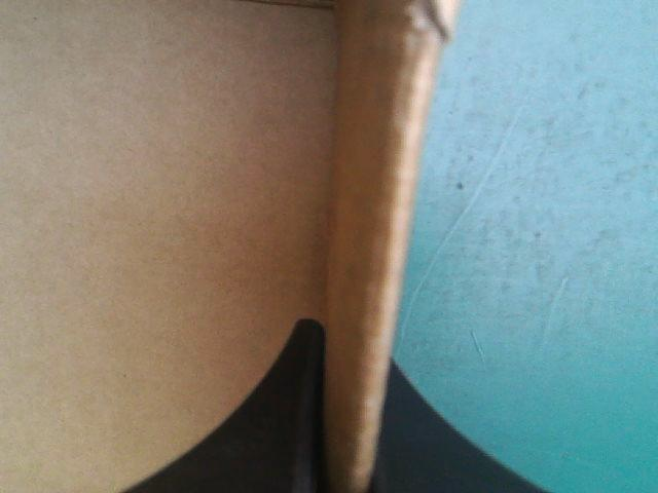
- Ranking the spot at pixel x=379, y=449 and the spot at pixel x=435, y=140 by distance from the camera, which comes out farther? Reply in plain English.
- Of the spot at pixel x=379, y=449 and the spot at pixel x=435, y=140, the one farther from the camera is the spot at pixel x=435, y=140.
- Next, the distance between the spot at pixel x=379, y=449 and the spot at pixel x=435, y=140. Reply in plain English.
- The spot at pixel x=379, y=449 and the spot at pixel x=435, y=140 are 111 mm apart.
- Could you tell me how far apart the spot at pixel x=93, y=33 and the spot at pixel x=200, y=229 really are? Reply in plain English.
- The real-world distance between the spot at pixel x=93, y=33 and the spot at pixel x=200, y=229 is approximately 65 mm.
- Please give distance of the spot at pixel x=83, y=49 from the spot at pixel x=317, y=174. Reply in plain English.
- From the spot at pixel x=83, y=49 to the spot at pixel x=317, y=174 it is 78 mm.
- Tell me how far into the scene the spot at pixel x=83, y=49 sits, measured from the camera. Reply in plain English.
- The distance from the camera to the spot at pixel x=83, y=49 is 151 mm.
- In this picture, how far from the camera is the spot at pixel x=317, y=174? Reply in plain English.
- The range from the camera to the spot at pixel x=317, y=174 is 158 mm.
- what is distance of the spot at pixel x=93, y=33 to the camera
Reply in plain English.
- The distance between the lens and the spot at pixel x=93, y=33 is 150 mm.
